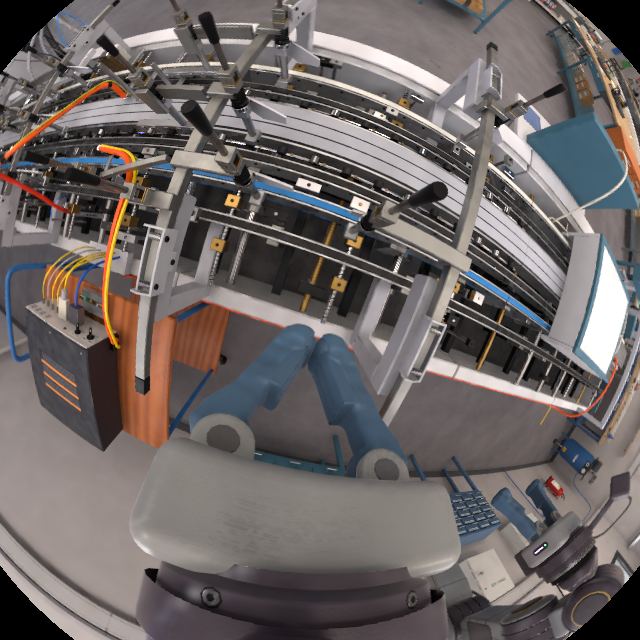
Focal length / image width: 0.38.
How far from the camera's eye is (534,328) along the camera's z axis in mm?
913

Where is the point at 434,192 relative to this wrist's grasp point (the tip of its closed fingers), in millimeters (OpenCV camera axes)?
(109, -130, 62)

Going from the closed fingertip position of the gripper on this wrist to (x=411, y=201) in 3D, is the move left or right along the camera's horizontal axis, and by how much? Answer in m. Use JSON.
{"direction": "right", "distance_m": 0.105}

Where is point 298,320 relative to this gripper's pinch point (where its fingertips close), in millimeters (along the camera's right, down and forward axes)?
(-70, -11, 714)

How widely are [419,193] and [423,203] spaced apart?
1.2 centimetres

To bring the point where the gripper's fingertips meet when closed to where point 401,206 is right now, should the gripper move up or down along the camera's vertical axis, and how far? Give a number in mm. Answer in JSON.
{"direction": "up", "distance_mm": 153}

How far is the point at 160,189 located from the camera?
100.7 cm

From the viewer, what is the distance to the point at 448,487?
6.309ft

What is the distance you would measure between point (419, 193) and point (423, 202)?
0.01 meters

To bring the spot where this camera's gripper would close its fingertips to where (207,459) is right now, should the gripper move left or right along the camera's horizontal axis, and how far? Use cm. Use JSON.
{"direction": "left", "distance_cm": 1.7}

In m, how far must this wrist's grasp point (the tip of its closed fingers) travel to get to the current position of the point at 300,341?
0.02

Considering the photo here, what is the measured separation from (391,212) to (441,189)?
0.405ft

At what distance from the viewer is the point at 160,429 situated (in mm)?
704

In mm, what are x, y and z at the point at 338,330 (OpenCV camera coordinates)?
(65, 37, 856)

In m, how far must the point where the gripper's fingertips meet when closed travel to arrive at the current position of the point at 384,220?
0.28

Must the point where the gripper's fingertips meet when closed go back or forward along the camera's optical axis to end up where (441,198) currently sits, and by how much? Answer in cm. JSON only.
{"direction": "forward", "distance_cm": 6.4}

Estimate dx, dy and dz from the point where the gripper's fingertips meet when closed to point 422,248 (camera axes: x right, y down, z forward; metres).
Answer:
(0.187, -0.141, 0.273)

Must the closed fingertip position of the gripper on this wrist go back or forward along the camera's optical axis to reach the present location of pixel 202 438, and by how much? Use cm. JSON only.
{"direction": "back", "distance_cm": 6.9}

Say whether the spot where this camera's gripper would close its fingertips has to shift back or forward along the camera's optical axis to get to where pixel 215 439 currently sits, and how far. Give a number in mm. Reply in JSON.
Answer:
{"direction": "back", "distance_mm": 68}

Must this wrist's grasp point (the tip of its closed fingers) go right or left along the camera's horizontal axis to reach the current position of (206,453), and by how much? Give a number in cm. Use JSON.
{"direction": "left", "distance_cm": 1.8}
